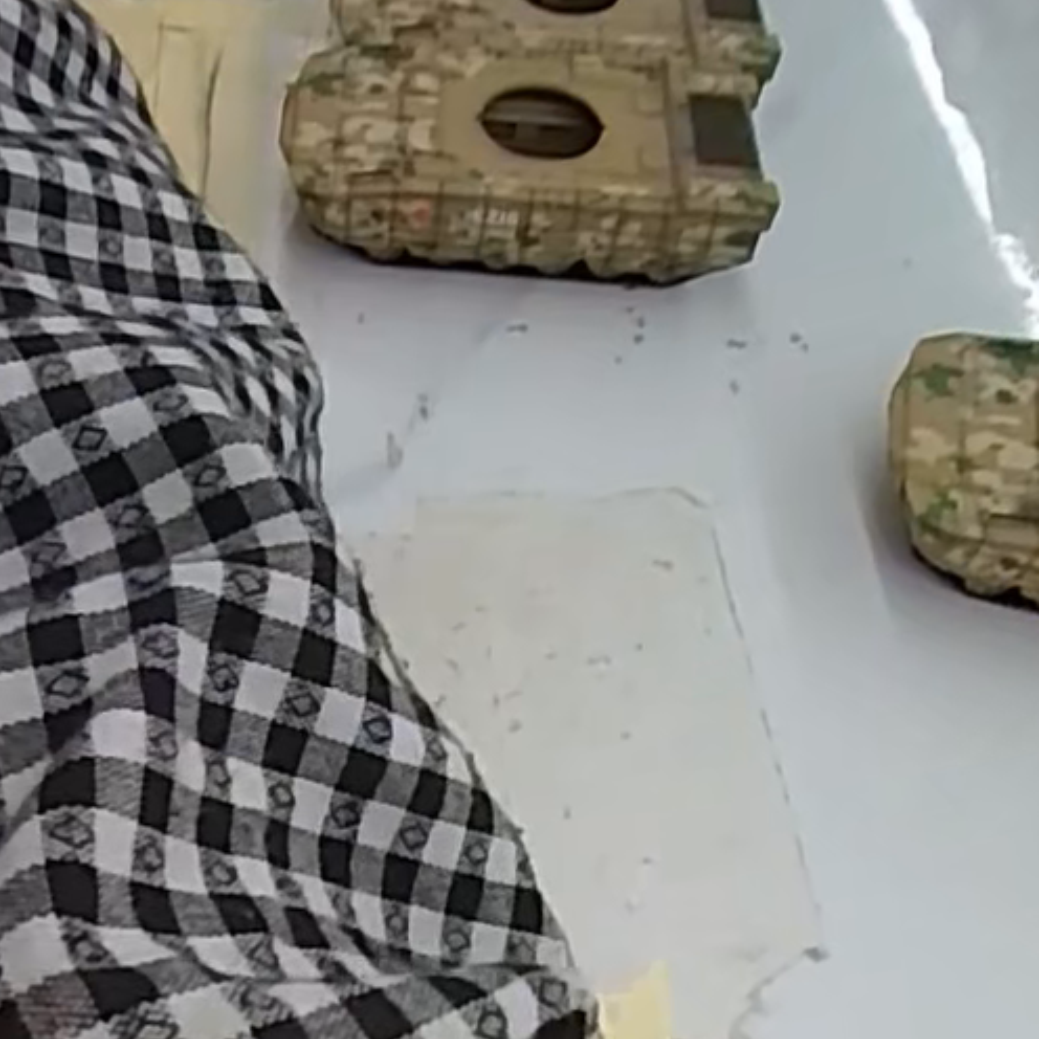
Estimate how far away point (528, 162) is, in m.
0.270
